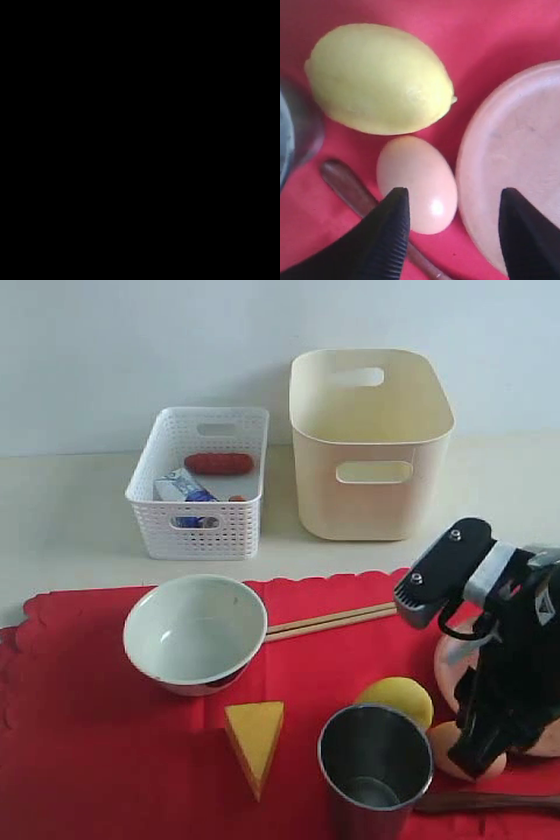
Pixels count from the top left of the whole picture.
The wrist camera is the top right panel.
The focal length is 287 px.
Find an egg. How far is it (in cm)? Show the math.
Position in the image: (418, 183)
Opposite edges: (386, 144), (451, 221)
Apparent span = √((451 - 386)² + (221 - 144)²) = 101 px
Actual span ≈ 5.6 cm
Distance from the camera = focal length × actual span / apparent span = 287 × 5.6 / 101 = 15.9 cm
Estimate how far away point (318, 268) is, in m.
0.064
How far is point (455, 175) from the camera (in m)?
0.174
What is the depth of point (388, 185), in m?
0.151
